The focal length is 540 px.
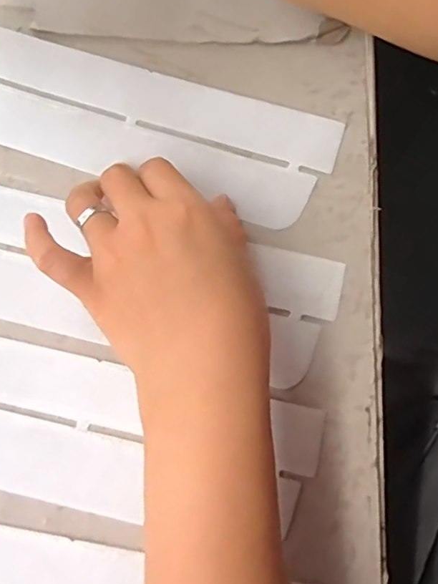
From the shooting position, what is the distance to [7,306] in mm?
285

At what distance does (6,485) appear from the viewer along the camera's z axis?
0.271 m

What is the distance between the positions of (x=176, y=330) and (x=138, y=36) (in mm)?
199

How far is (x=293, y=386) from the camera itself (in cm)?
27.7

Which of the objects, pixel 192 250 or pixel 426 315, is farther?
pixel 426 315

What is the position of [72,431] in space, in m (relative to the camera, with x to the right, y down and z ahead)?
(-0.073, 0.068, 0.275)

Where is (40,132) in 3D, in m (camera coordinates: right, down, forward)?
(-0.102, -0.091, 0.298)

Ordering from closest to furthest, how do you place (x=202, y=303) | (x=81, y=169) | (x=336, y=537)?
(x=202, y=303) → (x=336, y=537) → (x=81, y=169)

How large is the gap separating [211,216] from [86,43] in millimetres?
154

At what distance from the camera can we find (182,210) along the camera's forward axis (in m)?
0.225

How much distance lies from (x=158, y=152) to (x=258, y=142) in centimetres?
5.6

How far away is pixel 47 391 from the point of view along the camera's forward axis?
278 mm

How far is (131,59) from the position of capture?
0.305 m

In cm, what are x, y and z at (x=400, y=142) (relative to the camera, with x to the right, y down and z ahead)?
(34.4, -28.5, 100.9)

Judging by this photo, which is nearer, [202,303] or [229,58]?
[202,303]

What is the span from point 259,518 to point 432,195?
0.990 meters

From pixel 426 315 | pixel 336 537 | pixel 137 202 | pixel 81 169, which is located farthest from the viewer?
pixel 426 315

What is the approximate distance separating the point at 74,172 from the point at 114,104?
46 millimetres

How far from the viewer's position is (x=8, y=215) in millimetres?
291

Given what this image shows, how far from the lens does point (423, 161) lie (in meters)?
1.020

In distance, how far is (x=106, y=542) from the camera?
26.8 centimetres

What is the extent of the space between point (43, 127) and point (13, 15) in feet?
0.253

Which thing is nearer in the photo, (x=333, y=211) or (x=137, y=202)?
(x=137, y=202)
